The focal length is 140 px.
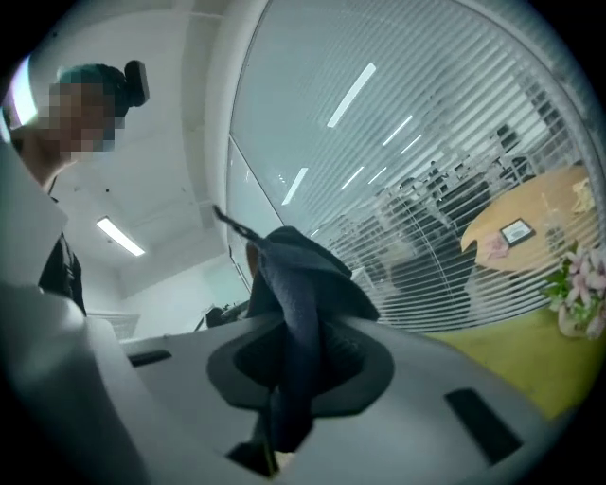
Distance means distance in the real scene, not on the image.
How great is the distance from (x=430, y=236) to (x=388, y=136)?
0.276 m

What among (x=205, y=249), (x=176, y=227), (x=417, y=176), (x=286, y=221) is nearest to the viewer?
(x=417, y=176)

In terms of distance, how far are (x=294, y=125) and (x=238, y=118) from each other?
607 mm

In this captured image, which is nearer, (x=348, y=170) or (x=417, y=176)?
(x=417, y=176)

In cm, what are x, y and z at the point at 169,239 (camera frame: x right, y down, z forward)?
(-316.6, -2.2, 271.2)

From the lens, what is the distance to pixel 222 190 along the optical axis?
1537 mm

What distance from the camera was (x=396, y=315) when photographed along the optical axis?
462 mm

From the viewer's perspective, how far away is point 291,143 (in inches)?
20.70

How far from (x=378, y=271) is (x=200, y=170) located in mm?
2780

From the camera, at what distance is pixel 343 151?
1.278 feet

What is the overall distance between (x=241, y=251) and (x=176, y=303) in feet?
8.205

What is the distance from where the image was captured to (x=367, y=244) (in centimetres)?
45.7

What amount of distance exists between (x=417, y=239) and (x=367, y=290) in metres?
0.289

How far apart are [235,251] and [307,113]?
7.879 ft

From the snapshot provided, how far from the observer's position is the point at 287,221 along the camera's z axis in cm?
75.3

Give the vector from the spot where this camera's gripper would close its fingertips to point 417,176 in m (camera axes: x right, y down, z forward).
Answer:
(0.283, -0.206, 0.167)

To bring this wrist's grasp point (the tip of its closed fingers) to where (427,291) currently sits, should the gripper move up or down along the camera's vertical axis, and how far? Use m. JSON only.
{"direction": "down", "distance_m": 0.105}

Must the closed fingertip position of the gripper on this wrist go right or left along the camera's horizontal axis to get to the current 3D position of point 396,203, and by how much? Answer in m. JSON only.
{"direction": "right", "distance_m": 0.260}

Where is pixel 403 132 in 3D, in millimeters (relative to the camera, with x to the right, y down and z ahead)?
(241, -257, 249)

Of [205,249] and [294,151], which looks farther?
[205,249]

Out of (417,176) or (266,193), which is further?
(266,193)

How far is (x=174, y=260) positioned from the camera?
9.210ft

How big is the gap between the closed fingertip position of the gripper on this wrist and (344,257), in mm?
482

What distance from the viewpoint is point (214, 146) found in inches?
49.97

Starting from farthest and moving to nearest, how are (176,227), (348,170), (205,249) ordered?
(205,249) → (176,227) → (348,170)

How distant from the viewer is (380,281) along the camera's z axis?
18.57 inches

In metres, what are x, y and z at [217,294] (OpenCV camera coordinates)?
(-1.998, 1.272, 2.969)
